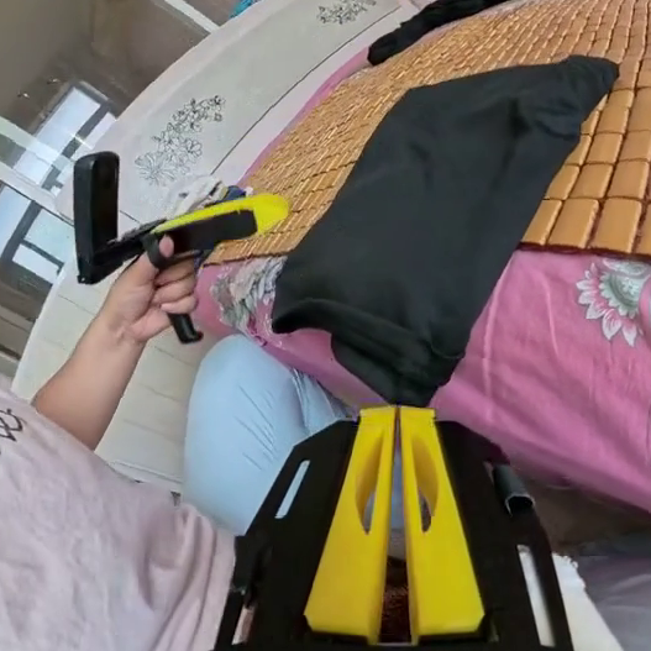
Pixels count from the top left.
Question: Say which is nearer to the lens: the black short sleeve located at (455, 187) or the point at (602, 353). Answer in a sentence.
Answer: That would be the point at (602, 353).

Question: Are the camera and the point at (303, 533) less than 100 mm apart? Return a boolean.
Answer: True

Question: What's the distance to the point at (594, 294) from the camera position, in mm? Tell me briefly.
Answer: Approximately 161 mm.

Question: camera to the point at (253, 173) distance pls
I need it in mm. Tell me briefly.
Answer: 1274 mm from the camera.

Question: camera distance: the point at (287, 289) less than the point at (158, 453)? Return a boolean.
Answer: True

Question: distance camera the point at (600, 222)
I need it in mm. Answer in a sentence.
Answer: The depth is 173 mm.

